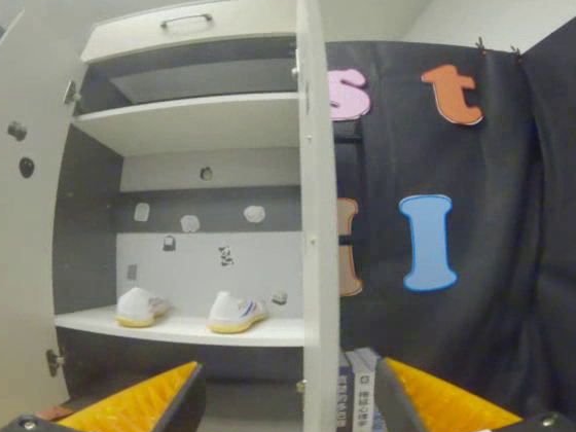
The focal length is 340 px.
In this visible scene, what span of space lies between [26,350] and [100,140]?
21.47 inches

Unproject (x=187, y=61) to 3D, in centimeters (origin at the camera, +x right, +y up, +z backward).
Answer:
(-22.3, 39.5, -63.7)

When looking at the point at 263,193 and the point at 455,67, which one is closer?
the point at 263,193

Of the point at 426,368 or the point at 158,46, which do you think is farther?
the point at 426,368

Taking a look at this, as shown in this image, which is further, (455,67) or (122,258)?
(455,67)

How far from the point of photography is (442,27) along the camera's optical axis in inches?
61.05

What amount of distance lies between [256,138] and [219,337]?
49.6 cm

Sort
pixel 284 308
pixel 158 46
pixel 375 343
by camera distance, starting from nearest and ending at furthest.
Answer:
pixel 158 46 < pixel 284 308 < pixel 375 343

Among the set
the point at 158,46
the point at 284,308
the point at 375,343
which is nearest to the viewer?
the point at 158,46

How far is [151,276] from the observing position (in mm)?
747

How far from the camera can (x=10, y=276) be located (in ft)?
1.218

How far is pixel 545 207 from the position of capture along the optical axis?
2.742ft

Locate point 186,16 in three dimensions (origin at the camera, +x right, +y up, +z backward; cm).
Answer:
(-22.2, 50.1, -57.5)

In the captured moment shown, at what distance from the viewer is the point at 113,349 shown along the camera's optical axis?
0.662 meters

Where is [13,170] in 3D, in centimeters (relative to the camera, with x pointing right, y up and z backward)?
(-44.0, 9.0, -38.6)

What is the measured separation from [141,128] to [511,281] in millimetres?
1131

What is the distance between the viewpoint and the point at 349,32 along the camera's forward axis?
7.187 feet

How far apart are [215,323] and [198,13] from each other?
0.719 m

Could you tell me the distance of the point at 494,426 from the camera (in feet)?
0.232

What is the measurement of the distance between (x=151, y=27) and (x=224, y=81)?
24.6cm

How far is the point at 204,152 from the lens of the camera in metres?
0.792

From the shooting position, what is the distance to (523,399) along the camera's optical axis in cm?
72.7
